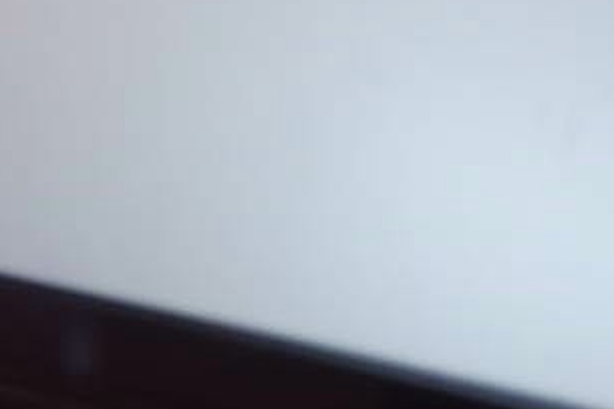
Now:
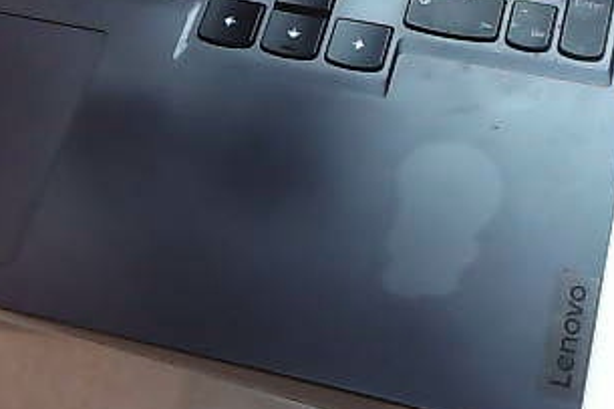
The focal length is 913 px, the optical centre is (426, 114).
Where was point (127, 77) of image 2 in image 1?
out of view
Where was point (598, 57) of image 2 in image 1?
out of view
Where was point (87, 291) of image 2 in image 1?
out of view
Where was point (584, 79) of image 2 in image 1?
out of view
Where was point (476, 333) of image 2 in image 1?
out of view
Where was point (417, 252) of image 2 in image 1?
out of view
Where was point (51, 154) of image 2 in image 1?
out of view
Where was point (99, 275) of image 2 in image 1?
out of view
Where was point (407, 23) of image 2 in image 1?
out of view
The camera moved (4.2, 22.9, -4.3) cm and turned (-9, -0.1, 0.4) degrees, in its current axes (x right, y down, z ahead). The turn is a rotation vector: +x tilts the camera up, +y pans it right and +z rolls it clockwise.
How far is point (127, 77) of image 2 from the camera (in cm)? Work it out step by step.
Same point in image 1: out of view, so can't triangulate
Depth ≈ 28.0 cm
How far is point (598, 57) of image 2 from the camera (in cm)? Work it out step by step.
Same point in image 1: out of view, so can't triangulate
Depth ≈ 26.4 cm
